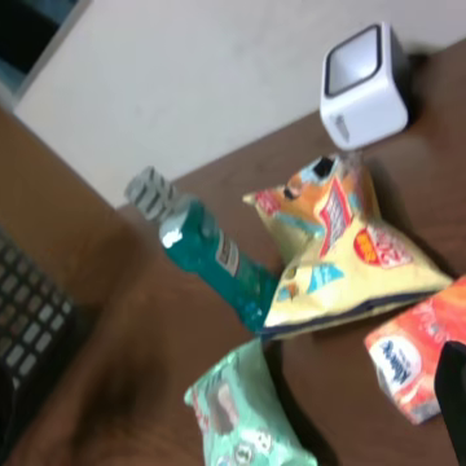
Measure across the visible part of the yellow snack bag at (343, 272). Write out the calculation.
Actual span ≈ 5.4 cm
Edge pixels: (334, 243), (359, 317)
Span in the image = √((359 − 334)² + (317 − 243)²) = 78 px
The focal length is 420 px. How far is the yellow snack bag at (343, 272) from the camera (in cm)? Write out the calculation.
Depth = focal length × actual span / span in the image = 420 × 5.4 / 78 = 29.1 cm
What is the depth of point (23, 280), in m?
0.589
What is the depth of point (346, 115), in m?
0.456
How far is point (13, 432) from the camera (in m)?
0.545
